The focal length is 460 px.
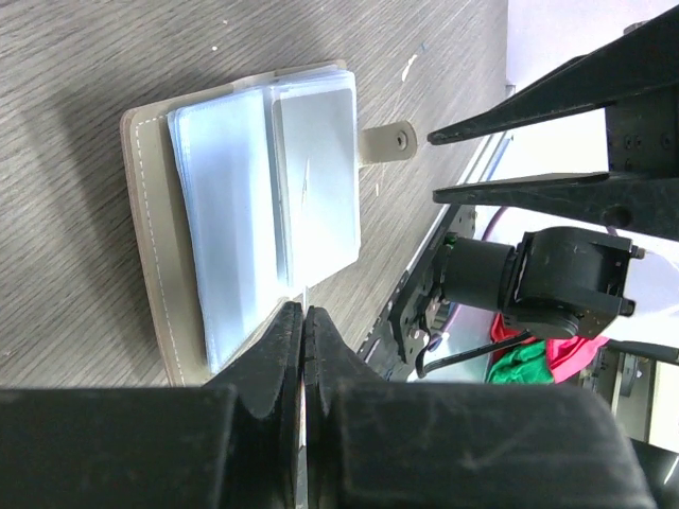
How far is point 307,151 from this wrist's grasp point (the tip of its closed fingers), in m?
0.083

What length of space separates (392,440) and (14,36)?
0.446ft

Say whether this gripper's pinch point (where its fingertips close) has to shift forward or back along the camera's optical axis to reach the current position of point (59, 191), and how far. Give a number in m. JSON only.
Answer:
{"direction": "back", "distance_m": 0.021}

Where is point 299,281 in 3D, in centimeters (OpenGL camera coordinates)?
(-1.9, -1.3, -21.6)

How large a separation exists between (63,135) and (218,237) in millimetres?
57

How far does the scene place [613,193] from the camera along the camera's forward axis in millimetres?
163

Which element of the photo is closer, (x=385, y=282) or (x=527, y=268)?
(x=385, y=282)

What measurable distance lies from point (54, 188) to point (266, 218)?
0.081 metres

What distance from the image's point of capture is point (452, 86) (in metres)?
0.405

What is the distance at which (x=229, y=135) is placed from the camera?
15.4cm

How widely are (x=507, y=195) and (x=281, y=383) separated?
0.143m

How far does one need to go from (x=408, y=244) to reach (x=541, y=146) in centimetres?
37.8

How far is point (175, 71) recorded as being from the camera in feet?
0.510

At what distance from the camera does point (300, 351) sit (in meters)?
0.099

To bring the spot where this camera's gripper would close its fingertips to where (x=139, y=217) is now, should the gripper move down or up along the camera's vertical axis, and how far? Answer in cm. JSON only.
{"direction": "up", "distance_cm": 3.0}

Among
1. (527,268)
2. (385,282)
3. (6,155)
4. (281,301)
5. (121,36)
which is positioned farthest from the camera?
(527,268)

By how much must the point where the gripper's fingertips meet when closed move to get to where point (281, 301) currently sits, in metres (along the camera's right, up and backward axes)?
(-0.014, -0.003, -0.063)

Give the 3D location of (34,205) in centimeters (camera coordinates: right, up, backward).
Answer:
(-8.5, 1.4, -12.2)

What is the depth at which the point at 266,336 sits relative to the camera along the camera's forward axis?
10.8 cm

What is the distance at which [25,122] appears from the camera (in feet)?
0.383

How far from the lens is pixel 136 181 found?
12.6 centimetres

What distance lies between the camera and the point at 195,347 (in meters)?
0.162

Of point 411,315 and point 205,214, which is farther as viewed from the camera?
point 411,315

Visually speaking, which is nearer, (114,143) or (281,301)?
(114,143)

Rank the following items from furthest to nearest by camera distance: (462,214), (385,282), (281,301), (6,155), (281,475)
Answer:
1. (462,214)
2. (385,282)
3. (281,301)
4. (6,155)
5. (281,475)

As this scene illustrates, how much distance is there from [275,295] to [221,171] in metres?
0.070

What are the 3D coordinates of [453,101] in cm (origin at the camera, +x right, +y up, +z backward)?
(10.1, 13.7, -41.6)
